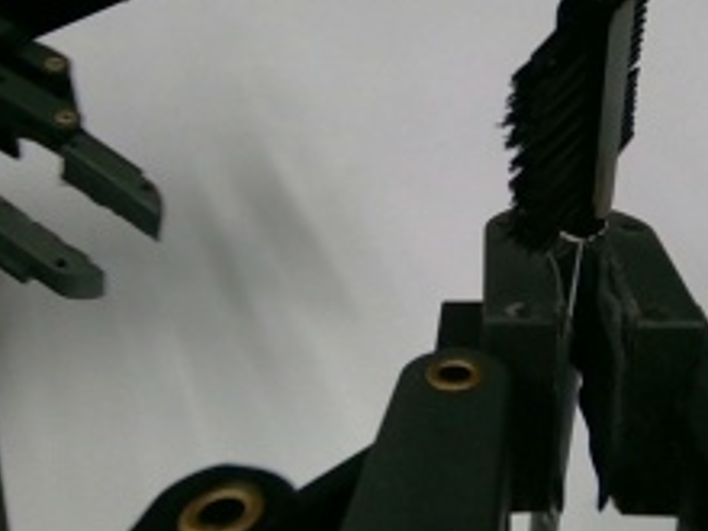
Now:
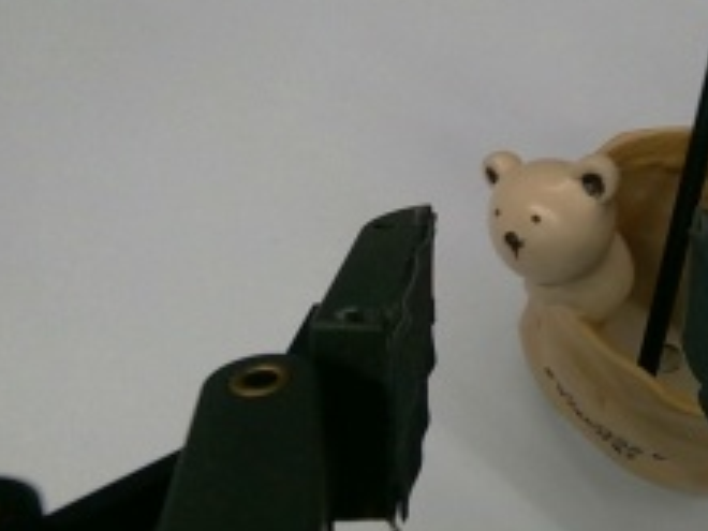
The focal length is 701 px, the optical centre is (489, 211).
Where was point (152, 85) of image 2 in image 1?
hidden
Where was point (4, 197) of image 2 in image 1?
[472, 155]
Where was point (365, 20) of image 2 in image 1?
out of view
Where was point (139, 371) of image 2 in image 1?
hidden
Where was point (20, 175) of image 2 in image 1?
[485, 140]
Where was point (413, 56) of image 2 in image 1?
out of view
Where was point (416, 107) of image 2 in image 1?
out of view
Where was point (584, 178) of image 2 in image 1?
out of view
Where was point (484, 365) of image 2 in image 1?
out of view
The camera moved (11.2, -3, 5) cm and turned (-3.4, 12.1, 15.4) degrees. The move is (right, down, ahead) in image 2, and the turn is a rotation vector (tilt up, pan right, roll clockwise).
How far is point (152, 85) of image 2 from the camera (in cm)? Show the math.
Match in image 1: hidden, so can't triangulate
Depth by eye: about 31.3 cm
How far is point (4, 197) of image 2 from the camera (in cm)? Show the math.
Match in image 1: (472, 155)
Lens distortion: small
Without the rotation = (472, 155) rotated by (3.4, -12.1, -15.4) degrees = (301, 138)
Parallax in x = 301 - 4 = 297 px
Pixels from centre = 301 - 489 = -188 px
Depth = (focal length * move right - pixels from centre * move ahead) / parallax = (701 * 11.2 - (-188) * 5) / 297 = (7851.2 - (-940)) / 297 = 8791.2 / 297 = 29.6 cm
